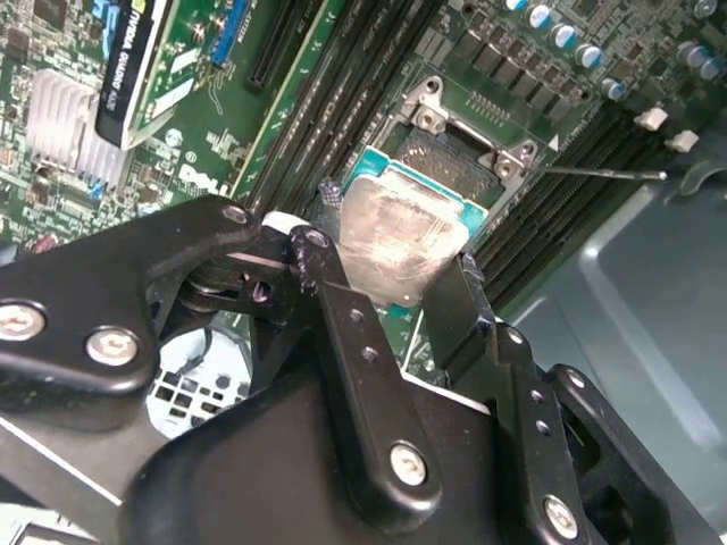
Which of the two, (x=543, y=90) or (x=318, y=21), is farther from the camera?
(x=543, y=90)

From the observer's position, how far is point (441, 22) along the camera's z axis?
0.185 m

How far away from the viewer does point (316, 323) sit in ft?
0.280

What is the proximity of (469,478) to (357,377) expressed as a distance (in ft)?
0.084

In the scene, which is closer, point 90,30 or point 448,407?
point 448,407

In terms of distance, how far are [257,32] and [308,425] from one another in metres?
0.178

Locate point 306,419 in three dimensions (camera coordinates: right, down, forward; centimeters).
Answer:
(-0.8, 2.3, 6.9)

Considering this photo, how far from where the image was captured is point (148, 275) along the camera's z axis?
2.96 inches

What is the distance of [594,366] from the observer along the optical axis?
0.682ft

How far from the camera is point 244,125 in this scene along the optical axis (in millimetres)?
212

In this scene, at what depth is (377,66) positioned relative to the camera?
19.5 cm

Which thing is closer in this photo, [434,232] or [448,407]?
[448,407]

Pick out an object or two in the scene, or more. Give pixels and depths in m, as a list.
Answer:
- cpu [403,221]: 0.140 m

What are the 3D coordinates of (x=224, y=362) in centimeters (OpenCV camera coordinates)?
(-9.7, 6.6, 32.0)

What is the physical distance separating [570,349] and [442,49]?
155 millimetres

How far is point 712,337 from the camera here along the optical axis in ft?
0.557

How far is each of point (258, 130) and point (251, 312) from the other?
0.134m

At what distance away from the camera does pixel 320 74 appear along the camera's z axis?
0.196 meters
